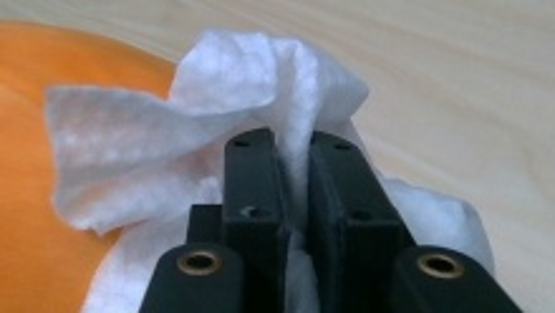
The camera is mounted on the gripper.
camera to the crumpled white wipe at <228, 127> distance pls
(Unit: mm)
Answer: 106 mm
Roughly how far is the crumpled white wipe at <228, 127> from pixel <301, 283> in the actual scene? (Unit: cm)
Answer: 3.4 cm
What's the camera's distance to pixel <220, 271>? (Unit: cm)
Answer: 6.8 cm
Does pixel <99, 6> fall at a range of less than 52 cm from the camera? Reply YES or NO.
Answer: YES
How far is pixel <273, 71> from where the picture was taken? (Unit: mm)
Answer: 114 mm
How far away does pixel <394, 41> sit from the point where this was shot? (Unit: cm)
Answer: 24.7 cm
